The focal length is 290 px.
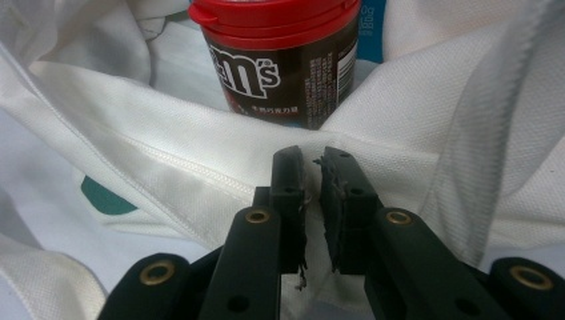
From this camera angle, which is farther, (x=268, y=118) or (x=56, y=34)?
(x=56, y=34)

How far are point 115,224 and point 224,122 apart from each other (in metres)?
0.072

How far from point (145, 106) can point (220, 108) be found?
0.187 ft

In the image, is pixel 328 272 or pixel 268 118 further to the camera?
pixel 268 118

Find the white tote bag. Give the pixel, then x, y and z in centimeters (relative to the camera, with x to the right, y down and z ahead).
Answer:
(200,166), at (-3.3, 0.3, 11.9)

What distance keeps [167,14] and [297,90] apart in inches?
6.88

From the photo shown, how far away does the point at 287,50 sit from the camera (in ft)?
0.318

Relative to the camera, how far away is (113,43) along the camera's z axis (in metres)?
0.188

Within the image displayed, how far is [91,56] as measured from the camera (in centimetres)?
17.4

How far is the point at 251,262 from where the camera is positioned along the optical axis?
2.19 inches

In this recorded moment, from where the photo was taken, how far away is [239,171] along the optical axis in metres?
0.112

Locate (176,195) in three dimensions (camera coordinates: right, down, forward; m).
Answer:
(-0.041, 0.014, 0.114)

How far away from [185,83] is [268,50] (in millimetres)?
111

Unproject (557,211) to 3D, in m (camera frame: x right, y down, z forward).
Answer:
(0.087, 0.016, 0.091)

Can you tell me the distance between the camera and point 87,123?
0.394 feet

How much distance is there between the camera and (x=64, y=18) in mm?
164

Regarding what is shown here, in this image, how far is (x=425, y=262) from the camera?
54mm

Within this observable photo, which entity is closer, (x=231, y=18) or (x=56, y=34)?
(x=231, y=18)
